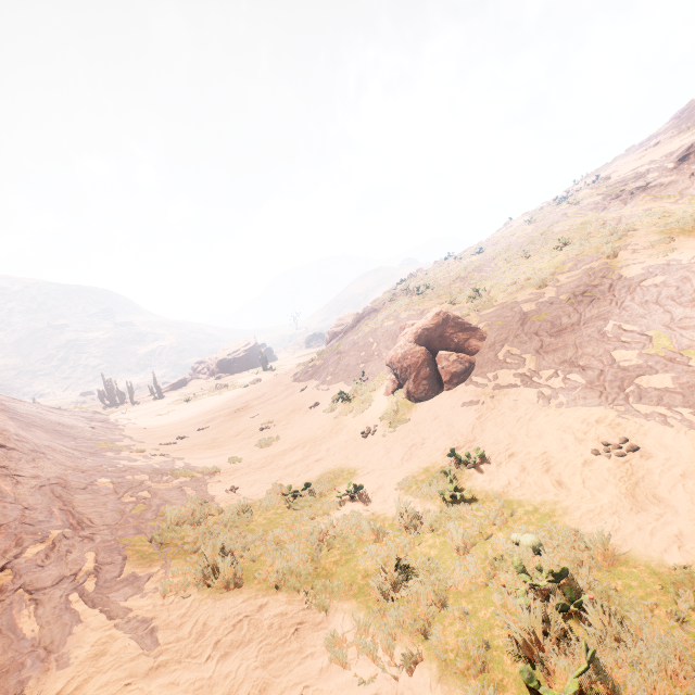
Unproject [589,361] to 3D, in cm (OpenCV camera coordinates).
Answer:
(634, 36, 912)

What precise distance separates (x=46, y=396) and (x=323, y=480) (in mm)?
88099

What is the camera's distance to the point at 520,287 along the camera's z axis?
1445cm

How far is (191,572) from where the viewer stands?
5.72m

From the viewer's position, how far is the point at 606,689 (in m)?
3.30

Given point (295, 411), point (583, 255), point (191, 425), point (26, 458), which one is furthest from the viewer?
point (191, 425)

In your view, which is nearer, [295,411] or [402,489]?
[402,489]

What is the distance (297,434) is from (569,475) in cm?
1001

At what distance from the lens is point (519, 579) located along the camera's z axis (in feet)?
15.7

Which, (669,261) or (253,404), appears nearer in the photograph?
(669,261)

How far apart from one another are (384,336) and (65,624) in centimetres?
1636

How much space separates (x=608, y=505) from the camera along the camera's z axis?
566 centimetres

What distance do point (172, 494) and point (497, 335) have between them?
1134 cm

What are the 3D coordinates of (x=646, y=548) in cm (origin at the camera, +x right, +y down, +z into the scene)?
(408, 275, 474)

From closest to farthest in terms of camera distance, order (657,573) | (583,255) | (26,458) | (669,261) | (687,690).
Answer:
1. (687,690)
2. (657,573)
3. (26,458)
4. (669,261)
5. (583,255)

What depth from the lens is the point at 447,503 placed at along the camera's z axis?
6812 millimetres

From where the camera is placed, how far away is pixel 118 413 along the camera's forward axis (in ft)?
139

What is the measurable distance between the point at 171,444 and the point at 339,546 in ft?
43.8

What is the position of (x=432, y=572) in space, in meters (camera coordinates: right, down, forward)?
(1.28, 3.39, 5.23)

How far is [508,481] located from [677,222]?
11894 mm

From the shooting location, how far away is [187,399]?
3850cm

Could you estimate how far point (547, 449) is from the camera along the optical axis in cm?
752
